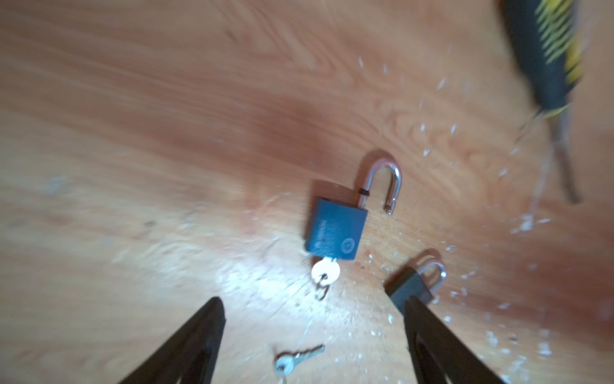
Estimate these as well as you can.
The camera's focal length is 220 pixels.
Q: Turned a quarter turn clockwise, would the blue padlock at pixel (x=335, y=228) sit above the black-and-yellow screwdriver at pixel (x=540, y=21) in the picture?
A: yes
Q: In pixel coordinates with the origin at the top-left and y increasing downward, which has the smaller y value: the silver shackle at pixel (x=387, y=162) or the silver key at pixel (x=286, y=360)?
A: the silver shackle
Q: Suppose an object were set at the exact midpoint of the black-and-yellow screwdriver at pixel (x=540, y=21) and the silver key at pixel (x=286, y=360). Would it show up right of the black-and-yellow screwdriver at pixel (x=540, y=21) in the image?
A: no
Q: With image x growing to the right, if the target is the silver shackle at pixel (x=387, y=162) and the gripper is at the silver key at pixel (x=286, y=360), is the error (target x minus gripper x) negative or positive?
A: positive
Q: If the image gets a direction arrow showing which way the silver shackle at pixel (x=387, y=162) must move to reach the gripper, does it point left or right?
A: left
